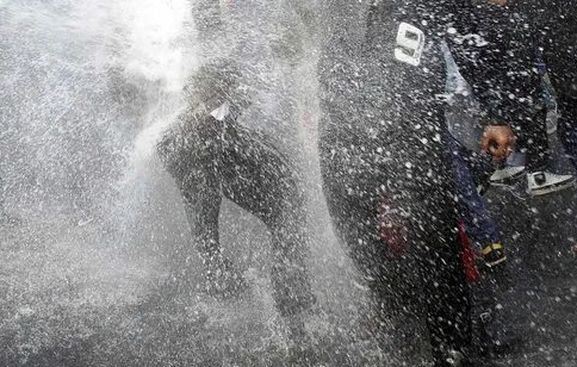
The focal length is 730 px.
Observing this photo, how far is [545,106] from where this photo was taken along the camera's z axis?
544cm

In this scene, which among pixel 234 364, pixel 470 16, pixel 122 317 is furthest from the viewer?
pixel 122 317

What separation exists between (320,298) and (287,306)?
0.25m

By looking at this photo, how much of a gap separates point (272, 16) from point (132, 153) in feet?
4.98

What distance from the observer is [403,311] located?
279 centimetres

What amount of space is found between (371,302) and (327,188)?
2.23 feet

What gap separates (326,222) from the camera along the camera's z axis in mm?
4165

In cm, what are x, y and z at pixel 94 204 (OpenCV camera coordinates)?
(-175, 18, 664)

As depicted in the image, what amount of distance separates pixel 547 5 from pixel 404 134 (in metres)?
1.82

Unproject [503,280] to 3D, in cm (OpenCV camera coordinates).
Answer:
(108, 48, 369)

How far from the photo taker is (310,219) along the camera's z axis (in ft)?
12.9

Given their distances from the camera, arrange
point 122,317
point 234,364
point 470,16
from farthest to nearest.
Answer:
point 122,317 > point 234,364 > point 470,16

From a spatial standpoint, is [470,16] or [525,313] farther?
[525,313]

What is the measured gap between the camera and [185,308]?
3931 mm

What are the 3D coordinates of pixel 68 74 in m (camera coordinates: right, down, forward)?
(-1.96, -0.98, 6.44)

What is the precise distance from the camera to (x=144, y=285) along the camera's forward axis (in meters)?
4.42

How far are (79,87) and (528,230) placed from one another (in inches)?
159

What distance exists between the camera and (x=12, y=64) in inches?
285

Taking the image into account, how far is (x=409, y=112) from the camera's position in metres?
2.60

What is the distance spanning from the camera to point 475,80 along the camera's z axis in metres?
2.70

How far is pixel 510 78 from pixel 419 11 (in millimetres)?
473

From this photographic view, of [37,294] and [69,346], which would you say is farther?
[37,294]
